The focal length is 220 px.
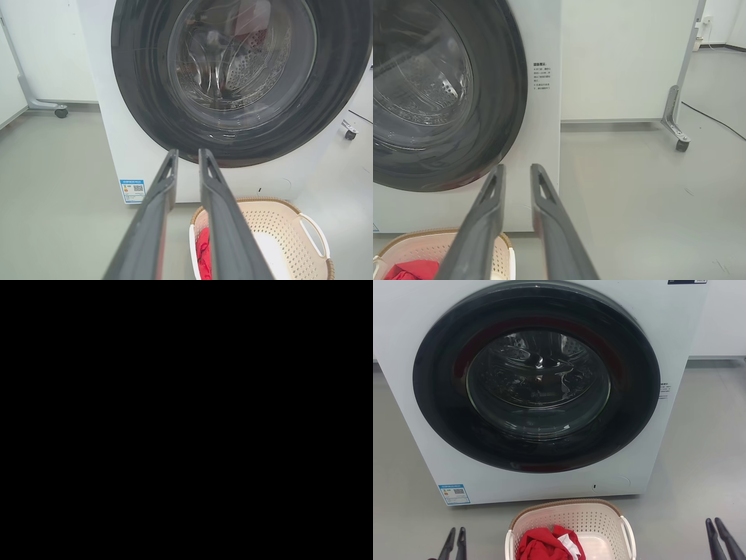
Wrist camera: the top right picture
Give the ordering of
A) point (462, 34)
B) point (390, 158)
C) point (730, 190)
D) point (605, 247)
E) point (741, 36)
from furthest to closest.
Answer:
point (741, 36) > point (730, 190) > point (605, 247) > point (390, 158) > point (462, 34)

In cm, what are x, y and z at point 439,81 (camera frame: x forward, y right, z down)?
(42.6, -23.3, -11.7)

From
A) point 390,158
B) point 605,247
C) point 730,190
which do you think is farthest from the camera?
point 730,190

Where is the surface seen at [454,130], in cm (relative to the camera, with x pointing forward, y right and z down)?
(42.9, -20.9, -2.0)

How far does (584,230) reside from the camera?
646 millimetres

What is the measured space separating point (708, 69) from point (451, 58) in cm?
254.0

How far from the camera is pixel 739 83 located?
192.0cm

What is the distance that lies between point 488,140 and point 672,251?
21.46 inches

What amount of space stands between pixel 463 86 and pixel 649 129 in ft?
3.475

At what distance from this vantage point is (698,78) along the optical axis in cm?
204.8

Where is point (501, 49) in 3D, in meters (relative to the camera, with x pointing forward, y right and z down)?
(0.359, -0.090, -0.141)

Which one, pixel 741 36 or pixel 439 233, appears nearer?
pixel 439 233

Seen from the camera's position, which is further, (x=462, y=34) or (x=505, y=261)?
(x=505, y=261)

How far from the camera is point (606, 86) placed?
107.3 centimetres

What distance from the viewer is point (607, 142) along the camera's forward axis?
3.731 feet

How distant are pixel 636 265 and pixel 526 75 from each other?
0.513 meters

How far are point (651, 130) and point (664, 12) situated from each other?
52.5cm

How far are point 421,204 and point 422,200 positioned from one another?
0.013 metres

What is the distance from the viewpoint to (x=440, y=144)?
430 millimetres

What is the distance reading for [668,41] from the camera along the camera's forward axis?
1002mm

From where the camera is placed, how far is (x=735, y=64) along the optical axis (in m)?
2.511

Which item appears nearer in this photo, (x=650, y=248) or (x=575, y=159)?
(x=650, y=248)

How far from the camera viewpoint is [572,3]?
916 mm
